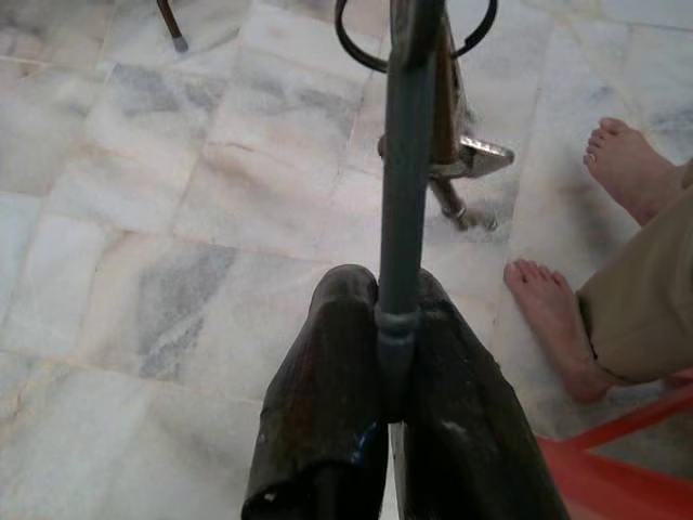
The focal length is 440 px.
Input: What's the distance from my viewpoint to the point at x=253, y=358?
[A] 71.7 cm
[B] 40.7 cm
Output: A
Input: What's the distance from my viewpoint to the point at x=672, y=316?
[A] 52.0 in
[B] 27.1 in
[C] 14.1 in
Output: C
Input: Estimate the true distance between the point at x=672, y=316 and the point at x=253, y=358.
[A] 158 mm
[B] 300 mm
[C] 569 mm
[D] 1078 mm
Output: C
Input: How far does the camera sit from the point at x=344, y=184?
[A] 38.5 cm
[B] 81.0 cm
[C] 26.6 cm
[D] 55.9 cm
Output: B
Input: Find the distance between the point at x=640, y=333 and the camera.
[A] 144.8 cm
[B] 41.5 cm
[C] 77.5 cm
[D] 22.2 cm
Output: B
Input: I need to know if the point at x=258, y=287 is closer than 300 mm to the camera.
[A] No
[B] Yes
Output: A
